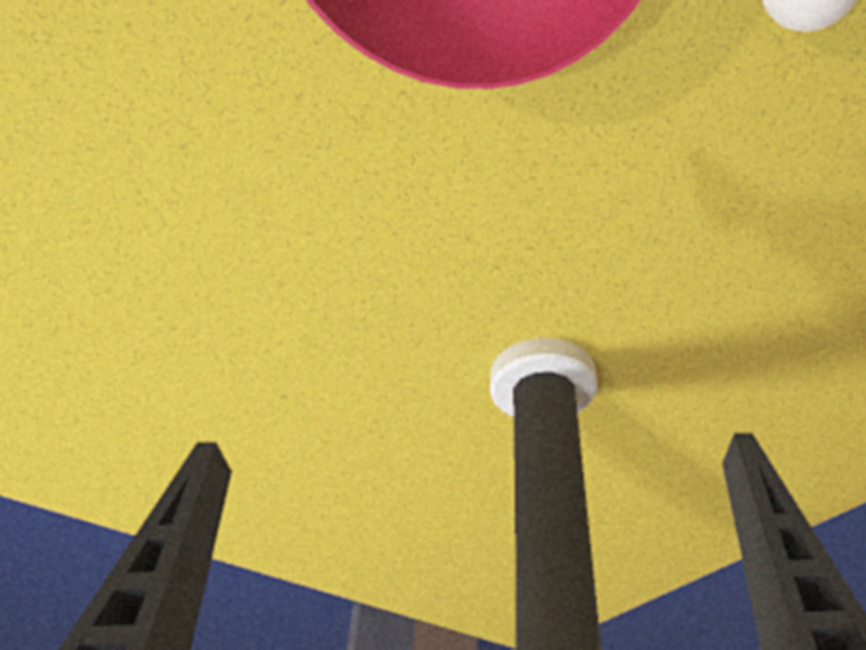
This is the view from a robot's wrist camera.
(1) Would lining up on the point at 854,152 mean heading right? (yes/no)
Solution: Yes
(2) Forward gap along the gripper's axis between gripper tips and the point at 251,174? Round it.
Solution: ~33 cm
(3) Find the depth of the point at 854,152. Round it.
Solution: ~47 cm
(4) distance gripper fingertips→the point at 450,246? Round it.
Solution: ~41 cm
